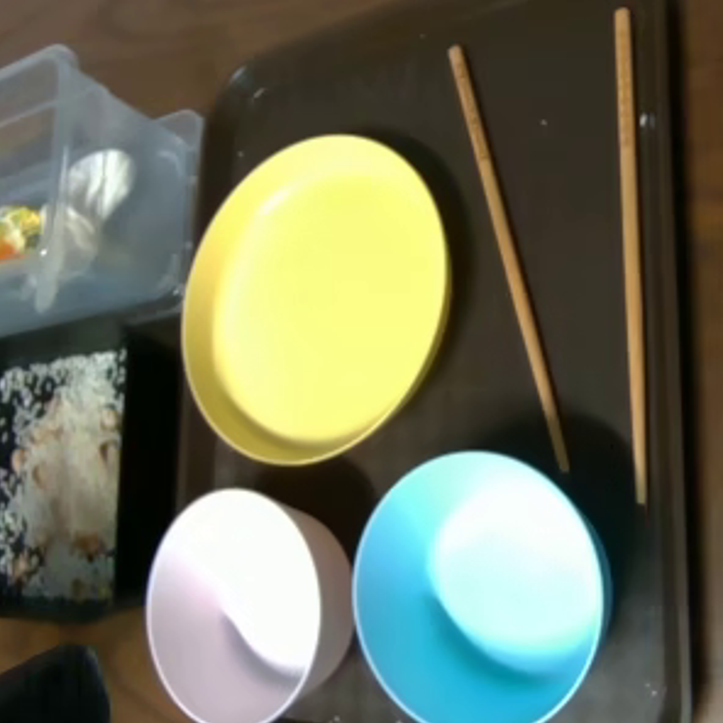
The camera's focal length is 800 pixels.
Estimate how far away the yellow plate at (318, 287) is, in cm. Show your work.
Real size ≈ 17.9 cm
Edge pixels: (315, 140), (315, 460)
Apparent size = 460 - 140 = 320 px
Distance = focal length * real size / apparent size = 800 * 17.9 / 320 = 44.7 cm
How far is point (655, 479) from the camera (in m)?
0.347
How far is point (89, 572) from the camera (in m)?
0.514
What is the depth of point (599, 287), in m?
0.371
